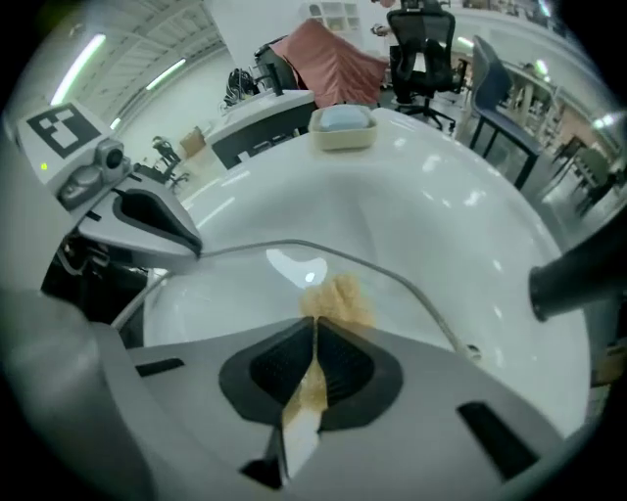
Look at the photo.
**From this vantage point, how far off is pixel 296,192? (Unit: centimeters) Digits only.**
14.2

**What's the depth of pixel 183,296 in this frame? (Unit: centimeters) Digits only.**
11.6

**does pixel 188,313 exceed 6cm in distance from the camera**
yes

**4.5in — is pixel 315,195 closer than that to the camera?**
no

